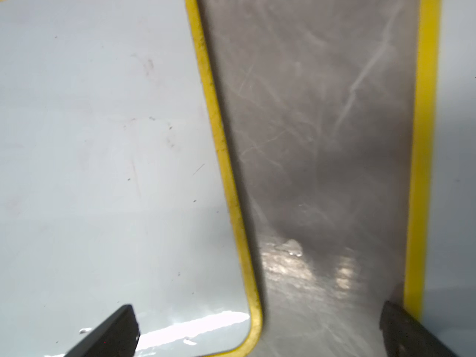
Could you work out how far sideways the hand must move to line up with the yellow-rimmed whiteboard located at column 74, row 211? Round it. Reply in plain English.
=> 11 cm to the left or so.
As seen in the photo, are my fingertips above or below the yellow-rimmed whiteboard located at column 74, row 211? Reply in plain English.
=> The fingertips appear below the yellow-rimmed whiteboard located at column 74, row 211 in the photo.
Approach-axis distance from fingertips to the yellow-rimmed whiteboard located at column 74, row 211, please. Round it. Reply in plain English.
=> 6 cm more.
